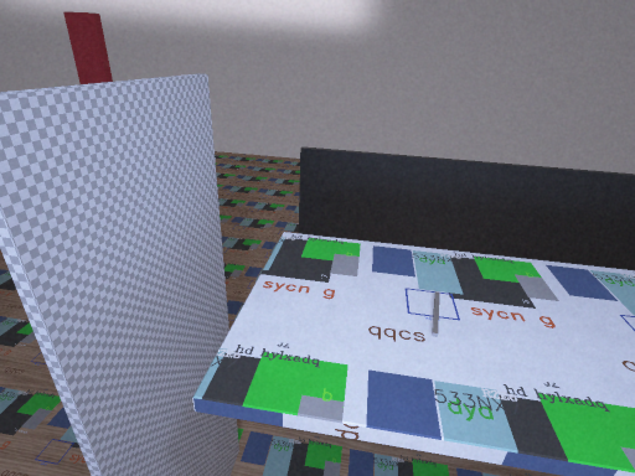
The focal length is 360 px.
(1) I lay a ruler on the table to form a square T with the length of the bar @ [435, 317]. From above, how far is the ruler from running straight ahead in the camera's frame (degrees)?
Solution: Around 72°.
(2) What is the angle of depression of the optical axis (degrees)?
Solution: Around 27°.
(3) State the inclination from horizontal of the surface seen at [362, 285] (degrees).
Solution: Around 0°.
